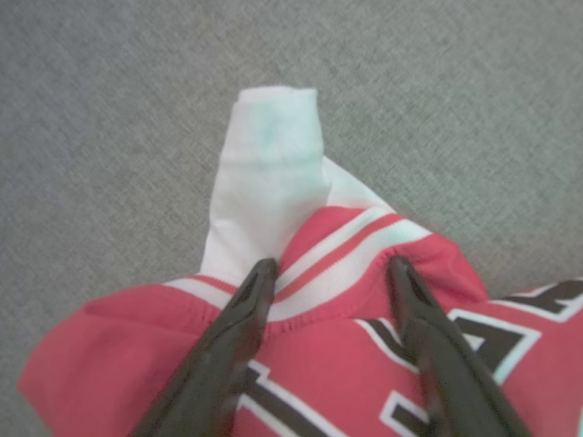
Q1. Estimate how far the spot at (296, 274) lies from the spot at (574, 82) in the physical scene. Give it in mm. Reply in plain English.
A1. It's about 127 millimetres.

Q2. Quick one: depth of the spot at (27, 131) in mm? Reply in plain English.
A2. 119 millimetres or so.

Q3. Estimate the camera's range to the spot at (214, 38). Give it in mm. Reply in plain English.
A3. Maybe 113 millimetres.

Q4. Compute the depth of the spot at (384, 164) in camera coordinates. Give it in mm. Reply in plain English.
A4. I'd say 104 millimetres.

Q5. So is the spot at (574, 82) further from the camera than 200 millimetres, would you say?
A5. nope

